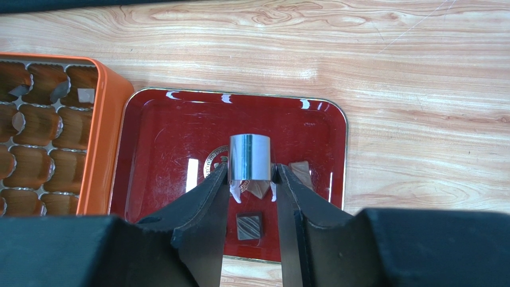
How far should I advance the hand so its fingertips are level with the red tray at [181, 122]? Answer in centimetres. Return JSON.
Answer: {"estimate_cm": 12.0}
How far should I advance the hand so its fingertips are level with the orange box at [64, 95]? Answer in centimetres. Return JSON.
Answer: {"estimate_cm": 12.5}
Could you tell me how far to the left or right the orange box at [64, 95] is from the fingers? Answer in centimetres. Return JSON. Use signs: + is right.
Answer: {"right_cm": -19.5}
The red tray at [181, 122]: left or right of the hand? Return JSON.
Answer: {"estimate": "left"}
